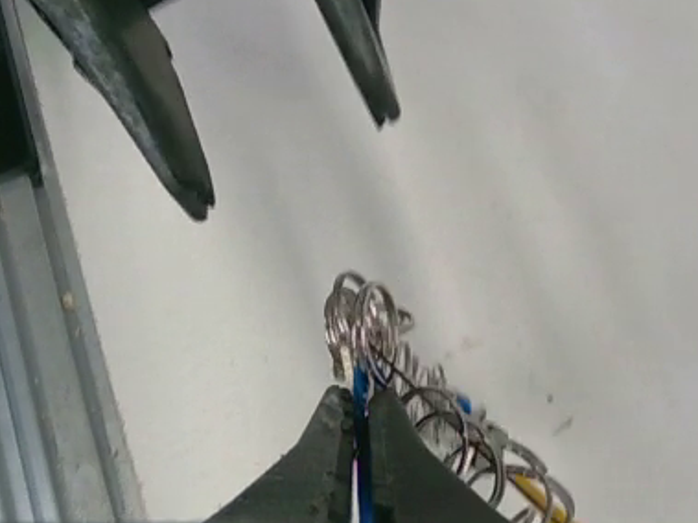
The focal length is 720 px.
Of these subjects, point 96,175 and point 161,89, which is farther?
point 96,175

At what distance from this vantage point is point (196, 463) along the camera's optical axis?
0.397 meters

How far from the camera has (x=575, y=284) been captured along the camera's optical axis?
408 millimetres

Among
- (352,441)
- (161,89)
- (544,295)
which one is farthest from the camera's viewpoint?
(544,295)

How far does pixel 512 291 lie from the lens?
411mm

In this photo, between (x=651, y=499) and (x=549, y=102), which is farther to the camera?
(x=549, y=102)

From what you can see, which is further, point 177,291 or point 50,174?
point 50,174

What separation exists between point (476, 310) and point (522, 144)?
0.109 meters

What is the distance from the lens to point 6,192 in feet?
1.533

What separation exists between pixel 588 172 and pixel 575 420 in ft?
0.490

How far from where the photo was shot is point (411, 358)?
398 millimetres

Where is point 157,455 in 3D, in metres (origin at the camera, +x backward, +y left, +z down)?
(-0.401, 0.108, 0.110)

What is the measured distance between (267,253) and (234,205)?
3.9 centimetres

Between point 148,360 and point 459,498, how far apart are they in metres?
0.361

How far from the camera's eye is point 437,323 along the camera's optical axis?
0.409 metres

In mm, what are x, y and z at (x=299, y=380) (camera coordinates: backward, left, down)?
(-406, 28, 68)

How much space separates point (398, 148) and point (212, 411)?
19.4cm

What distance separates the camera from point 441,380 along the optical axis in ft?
1.304

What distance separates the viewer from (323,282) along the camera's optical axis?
1.393 ft

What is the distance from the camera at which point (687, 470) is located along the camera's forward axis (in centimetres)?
36.9

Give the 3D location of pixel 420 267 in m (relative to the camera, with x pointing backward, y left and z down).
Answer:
(-0.421, -0.042, 0.004)

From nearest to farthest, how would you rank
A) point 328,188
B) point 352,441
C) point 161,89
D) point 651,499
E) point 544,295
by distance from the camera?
point 352,441, point 161,89, point 651,499, point 544,295, point 328,188

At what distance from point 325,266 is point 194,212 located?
28.9 cm
